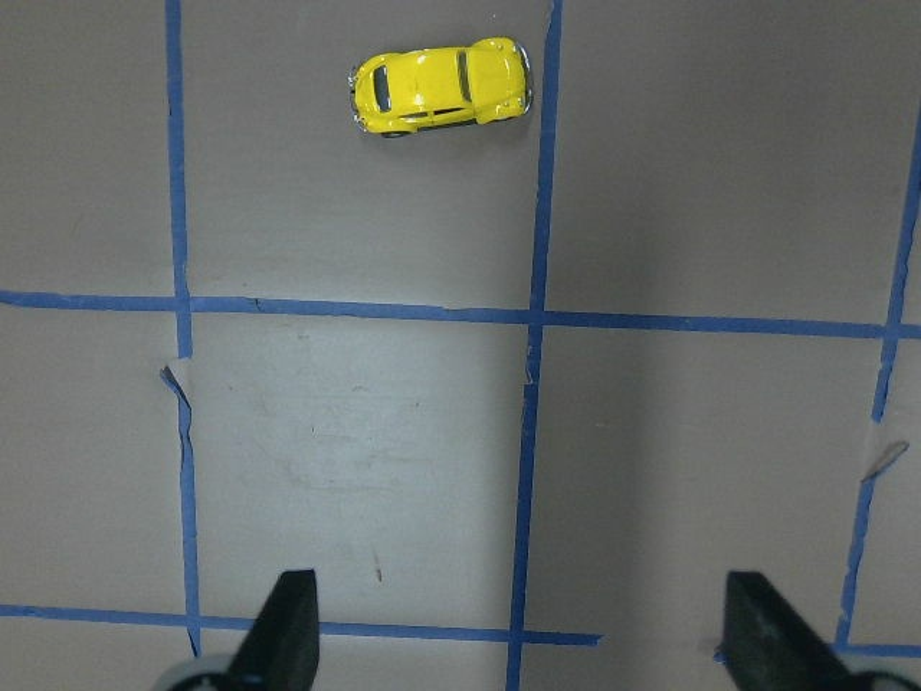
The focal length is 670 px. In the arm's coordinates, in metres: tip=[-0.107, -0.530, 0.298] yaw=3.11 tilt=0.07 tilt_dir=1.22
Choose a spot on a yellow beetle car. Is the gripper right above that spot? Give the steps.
Yellow beetle car: pixel (433, 87)
Spot straight below the gripper: (492, 357)
Gap right in the picture ≈ -0.036 m
Gap up in the picture ≈ 0.171 m
Picture right, in the arm's axes = (cos(yaw), sin(yaw)) = (cos(3.11), sin(3.11)) = (-1.000, 0.032)
Picture up, in the arm's axes = (-sin(yaw), cos(yaw)) = (-0.032, -1.000)
Move = gap right * picture right + gap up * picture up = -0.036 * (-1.000, 0.032) + 0.171 * (-0.032, -1.000) = (0.031, -0.172) m
Target = tip + move = (-0.107, -0.530) + (0.031, -0.172) = (-0.076, -0.702) m
Length of the move = sqrt(0.031^2 + (-0.172)^2) = 0.175 m
Lined up (within 0.02 m)? 0.175 >= 0.02, so no
